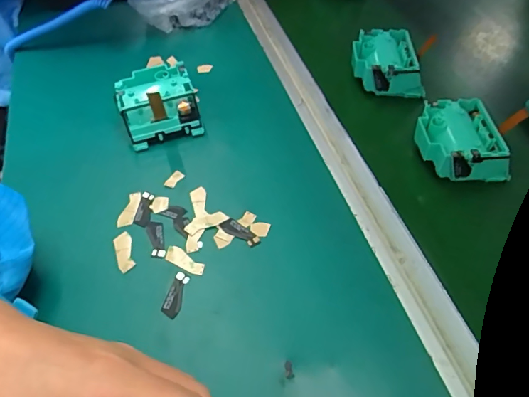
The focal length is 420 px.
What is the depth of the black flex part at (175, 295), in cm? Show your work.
Edge pixels: (184, 273), (167, 317)
Physical size ~ 3.6 cm
Size in the image = sqrt((184 - 167)**2 + (317 - 273)**2) = 47 px
Distance from the camera = focal length * physical size / size in the image = 420 * 3.6 / 47 = 32.2 cm
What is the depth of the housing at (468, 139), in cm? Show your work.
Edge pixels: (414, 141), (505, 141)
Physical size ~ 8.7 cm
Size in the image = 505 - 414 = 91 px
Distance from the camera = focal length * physical size / size in the image = 420 * 8.7 / 91 = 40.2 cm
